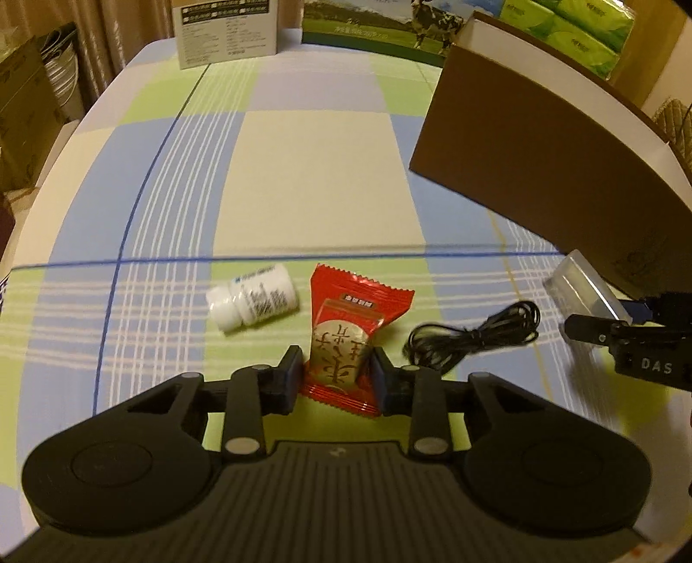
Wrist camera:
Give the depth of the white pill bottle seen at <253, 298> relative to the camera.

165 millimetres

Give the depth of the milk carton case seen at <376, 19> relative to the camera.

341 millimetres

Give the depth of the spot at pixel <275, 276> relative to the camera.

171 millimetres

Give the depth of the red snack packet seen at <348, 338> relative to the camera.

138 millimetres

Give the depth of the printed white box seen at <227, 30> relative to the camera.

298 millimetres

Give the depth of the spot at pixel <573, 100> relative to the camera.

299 millimetres

